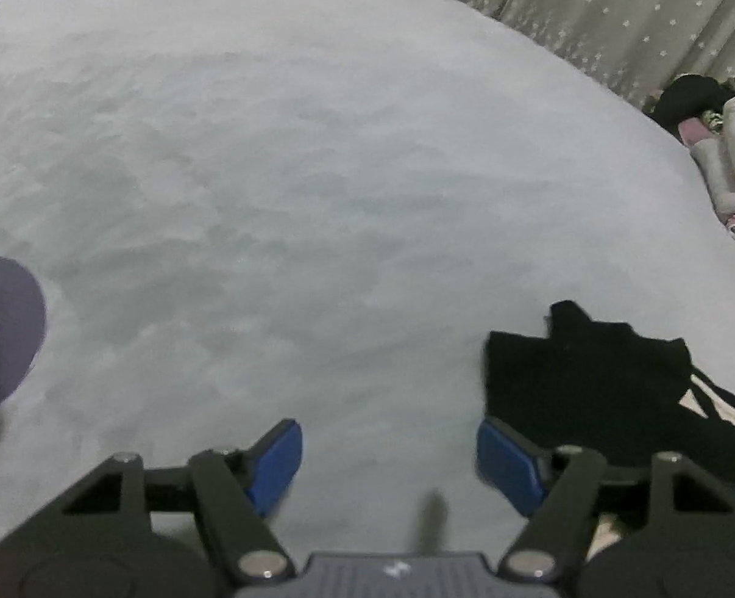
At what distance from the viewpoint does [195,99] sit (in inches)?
12.54

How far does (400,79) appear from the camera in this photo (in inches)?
19.03

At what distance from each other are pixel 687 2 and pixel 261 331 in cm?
260.3

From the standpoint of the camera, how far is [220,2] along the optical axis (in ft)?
1.625

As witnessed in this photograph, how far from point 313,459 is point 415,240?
0.545 ft

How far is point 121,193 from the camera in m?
0.233

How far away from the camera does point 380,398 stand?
0.209m

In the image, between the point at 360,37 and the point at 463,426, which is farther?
the point at 360,37

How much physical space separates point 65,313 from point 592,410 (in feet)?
0.963

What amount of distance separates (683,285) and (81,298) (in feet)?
1.840

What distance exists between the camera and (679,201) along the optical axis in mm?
672

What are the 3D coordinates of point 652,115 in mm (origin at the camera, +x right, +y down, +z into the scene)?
(1186, -796, 1522)

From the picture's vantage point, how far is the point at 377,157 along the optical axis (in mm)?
346

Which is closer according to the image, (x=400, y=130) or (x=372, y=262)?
(x=372, y=262)

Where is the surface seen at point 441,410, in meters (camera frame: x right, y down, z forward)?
(0.036, 0.055, 0.216)

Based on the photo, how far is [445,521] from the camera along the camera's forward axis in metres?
0.178

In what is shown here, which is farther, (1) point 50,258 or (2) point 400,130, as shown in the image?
(2) point 400,130
